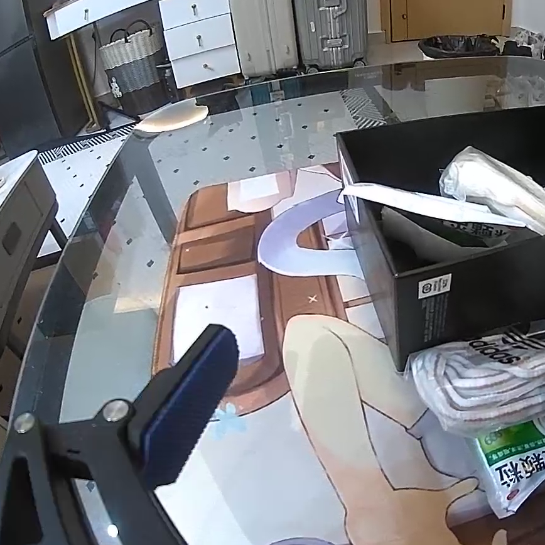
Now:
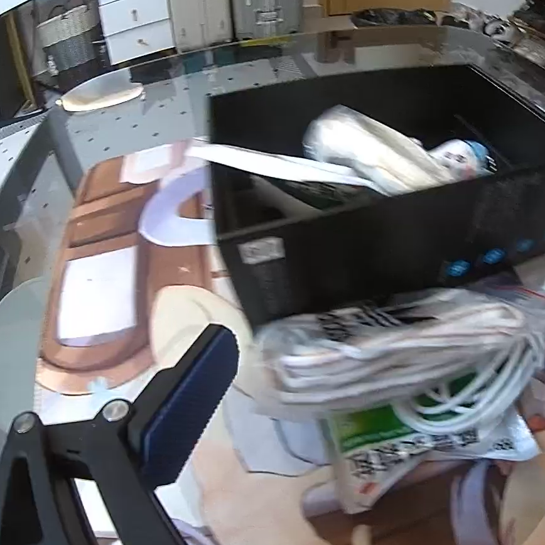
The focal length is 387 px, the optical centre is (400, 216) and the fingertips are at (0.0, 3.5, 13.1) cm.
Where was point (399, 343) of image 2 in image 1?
out of view
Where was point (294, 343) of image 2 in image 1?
[460, 367]
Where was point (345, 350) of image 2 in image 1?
[512, 370]
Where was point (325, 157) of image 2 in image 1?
[463, 196]
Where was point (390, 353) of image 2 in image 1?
out of view
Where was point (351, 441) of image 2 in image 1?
[498, 454]
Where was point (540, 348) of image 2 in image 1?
out of view
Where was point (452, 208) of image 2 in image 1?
out of view
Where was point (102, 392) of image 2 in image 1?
[231, 418]
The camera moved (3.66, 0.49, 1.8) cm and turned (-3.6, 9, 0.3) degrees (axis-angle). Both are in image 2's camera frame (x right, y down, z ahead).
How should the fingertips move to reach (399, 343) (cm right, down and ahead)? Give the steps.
Match in image 1: out of view, so can't triangulate
Depth by eye ≈ 11.6 cm
Right of the camera ≈ 0.0 cm
Down from the camera ≈ 4.0 cm
Offset = (right, down, depth) - fingertips = (0.0, 4.0, 11.6) - (0.0, 3.5, 13.1) = (0.0, 0.5, -1.5) cm
Is that point where the fingertips would close? yes
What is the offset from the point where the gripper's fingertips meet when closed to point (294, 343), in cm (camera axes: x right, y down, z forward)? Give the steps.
Match in image 1: (460, 367)
Lens distortion: too large to triangulate
Depth by eye ≈ 11.8 cm
Right of the camera ≈ -3.4 cm
Down from the camera ≈ 4.1 cm
Offset = (right, down, depth) - fingertips = (-3.4, 4.1, 11.8) - (0.0, 3.5, 13.1) = (-3.4, 0.6, -1.3) cm
Is that point where the fingertips would close? maybe
